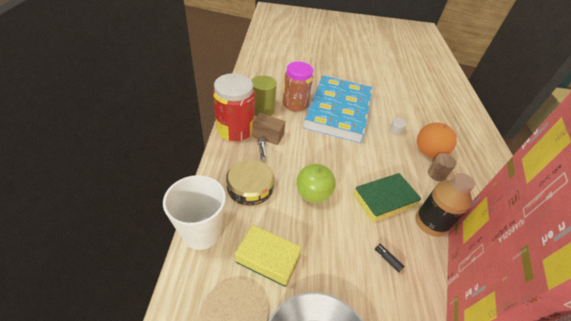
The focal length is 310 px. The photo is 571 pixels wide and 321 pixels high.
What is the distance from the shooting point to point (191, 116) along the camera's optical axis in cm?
147.7

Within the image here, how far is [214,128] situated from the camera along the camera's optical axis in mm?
673

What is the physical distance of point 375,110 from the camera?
30.31 inches

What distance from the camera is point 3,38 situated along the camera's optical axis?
0.477 m

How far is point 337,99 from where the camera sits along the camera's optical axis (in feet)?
2.437

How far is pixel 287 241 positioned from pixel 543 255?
0.299 m

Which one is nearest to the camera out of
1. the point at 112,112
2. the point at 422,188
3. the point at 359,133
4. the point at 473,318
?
the point at 473,318

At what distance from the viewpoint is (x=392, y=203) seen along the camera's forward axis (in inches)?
21.47

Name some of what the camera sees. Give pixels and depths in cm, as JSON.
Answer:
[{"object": "bolt", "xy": [262, 149], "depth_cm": 62.2}, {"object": "can", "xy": [250, 182], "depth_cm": 53.6}, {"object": "cylinder", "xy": [264, 94], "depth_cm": 66.5}]

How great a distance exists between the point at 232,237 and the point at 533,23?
8.527 ft

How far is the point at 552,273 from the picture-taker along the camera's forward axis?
0.918ft

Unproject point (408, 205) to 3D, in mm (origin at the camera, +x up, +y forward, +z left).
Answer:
(-80, 556, -218)

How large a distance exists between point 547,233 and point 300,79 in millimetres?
495

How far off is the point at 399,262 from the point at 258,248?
0.722 ft

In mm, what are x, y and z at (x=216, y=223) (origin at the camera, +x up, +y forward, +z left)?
(-88, 439, 97)

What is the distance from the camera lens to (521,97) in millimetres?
2130

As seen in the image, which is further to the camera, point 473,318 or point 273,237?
point 273,237

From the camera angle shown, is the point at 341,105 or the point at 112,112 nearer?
the point at 341,105
